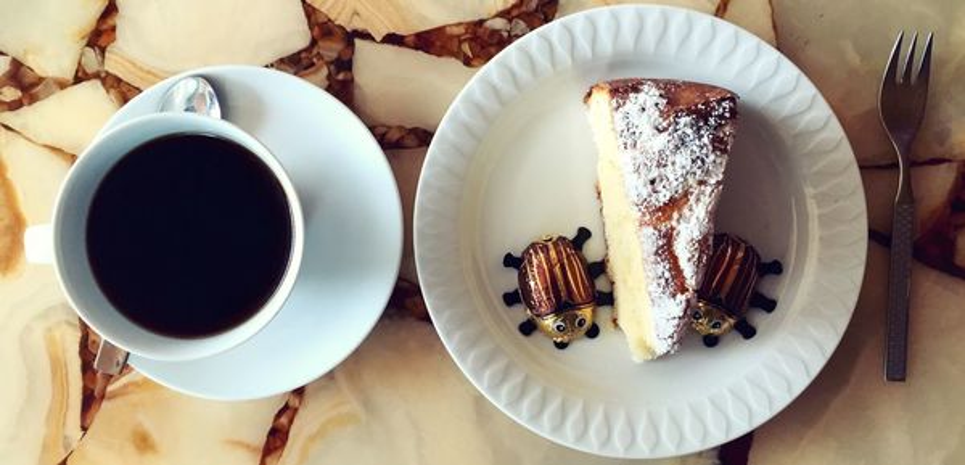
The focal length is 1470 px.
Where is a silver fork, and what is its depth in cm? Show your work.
Location: (901, 135)
Edges: (895, 380), (901, 32)
Apparent size = √((901 - 895)² + (380 - 32)²) = 348 px
Actual size ≈ 15.4 cm
Depth = focal length × actual size / apparent size = 1470 × 15.4 / 348 = 65.1 cm
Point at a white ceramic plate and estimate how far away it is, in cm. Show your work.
Location: (330, 234)
Edges: (291, 388), (311, 86)
Apparent size = √((311 - 291)² + (388 - 86)²) = 303 px
Actual size ≈ 12.6 cm
Depth = focal length × actual size / apparent size = 1470 × 12.6 / 303 = 61.1 cm
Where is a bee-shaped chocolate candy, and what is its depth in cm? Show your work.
Location: (557, 288)
Edges: (546, 237), (568, 345)
Apparent size = √((568 - 546)² + (345 - 237)²) = 110 px
Actual size ≈ 4.8 cm
Depth = focal length × actual size / apparent size = 1470 × 4.8 / 110 = 64.1 cm
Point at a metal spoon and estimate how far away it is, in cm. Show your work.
Location: (171, 102)
Edges: (103, 372), (197, 76)
Apparent size = √((197 - 103)² + (372 - 76)²) = 311 px
Actual size ≈ 12.8 cm
Depth = focal length × actual size / apparent size = 1470 × 12.8 / 311 = 60.5 cm
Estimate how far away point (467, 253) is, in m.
0.646
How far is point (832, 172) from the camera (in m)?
0.632
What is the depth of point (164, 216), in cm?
57.7
